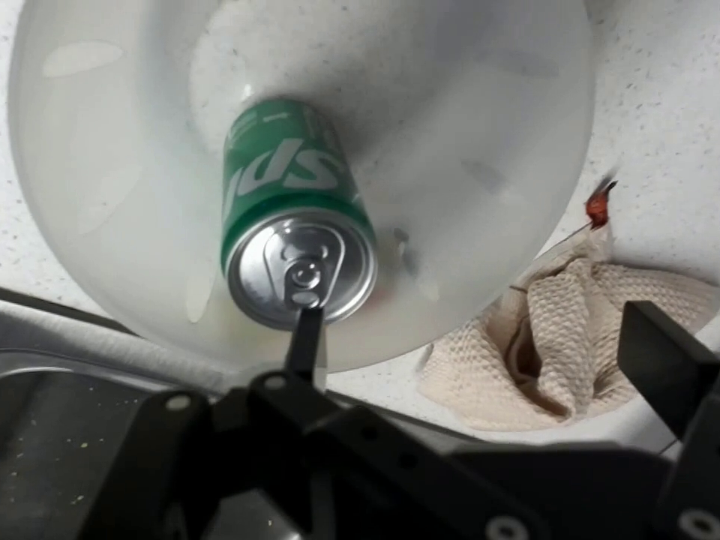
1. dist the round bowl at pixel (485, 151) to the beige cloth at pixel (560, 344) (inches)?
4.7 inches
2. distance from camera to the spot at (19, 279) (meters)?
0.289 meters
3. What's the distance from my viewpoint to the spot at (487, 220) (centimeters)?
29.3 centimeters
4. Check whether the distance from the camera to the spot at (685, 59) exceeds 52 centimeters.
no
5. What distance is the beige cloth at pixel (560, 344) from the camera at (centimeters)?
31.4 centimeters
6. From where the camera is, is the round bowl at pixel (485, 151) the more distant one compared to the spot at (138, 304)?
yes
